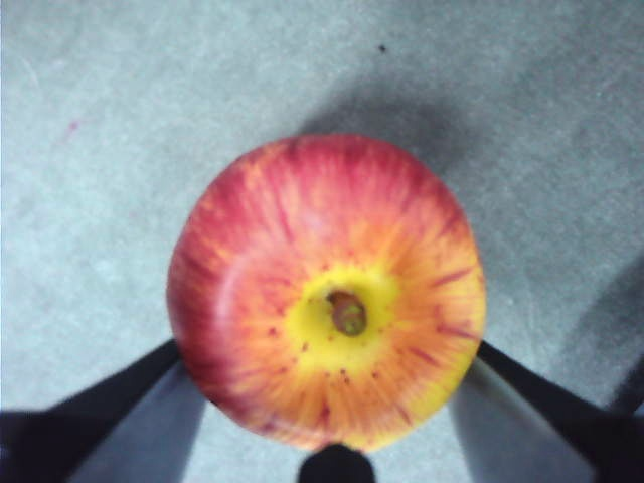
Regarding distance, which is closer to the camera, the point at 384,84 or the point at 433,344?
the point at 433,344

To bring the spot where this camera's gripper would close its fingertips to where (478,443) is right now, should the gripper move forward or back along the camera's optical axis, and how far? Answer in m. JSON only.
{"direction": "back", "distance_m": 0.030}

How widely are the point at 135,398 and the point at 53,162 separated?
0.088 m

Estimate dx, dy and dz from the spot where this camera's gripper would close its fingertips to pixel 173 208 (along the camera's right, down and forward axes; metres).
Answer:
(-0.048, -0.036, 0.006)

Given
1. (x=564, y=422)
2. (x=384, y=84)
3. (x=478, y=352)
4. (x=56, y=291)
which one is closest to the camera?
(x=564, y=422)

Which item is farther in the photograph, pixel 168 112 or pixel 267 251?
pixel 168 112

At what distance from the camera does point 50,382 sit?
15.9 centimetres

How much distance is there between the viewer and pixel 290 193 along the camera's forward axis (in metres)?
0.079

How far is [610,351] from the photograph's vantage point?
14.8 cm

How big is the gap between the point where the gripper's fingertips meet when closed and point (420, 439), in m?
0.061

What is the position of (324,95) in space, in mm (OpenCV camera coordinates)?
(-2, -41, 129)

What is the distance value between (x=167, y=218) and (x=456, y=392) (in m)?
0.097

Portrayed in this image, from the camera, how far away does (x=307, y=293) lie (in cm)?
8.2

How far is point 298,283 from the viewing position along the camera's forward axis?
81 mm

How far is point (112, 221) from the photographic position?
142mm

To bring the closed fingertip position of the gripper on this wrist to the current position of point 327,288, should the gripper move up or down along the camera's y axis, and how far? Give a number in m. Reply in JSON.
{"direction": "up", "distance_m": 0.017}

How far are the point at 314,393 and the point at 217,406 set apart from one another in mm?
21

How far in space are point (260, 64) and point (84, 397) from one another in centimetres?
9.3

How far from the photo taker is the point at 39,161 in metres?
0.137

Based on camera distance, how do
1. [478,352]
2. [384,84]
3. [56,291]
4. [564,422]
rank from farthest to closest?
[56,291]
[384,84]
[478,352]
[564,422]

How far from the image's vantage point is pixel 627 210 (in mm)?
136

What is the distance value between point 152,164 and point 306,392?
0.087m

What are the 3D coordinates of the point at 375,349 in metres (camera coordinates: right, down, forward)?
(0.009, 0.021, 0.085)

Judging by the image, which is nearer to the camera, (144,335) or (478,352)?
(478,352)

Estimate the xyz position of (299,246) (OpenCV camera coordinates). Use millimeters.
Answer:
(-5, 1, 80)

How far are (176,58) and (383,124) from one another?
0.200ft

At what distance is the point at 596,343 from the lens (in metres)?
0.148
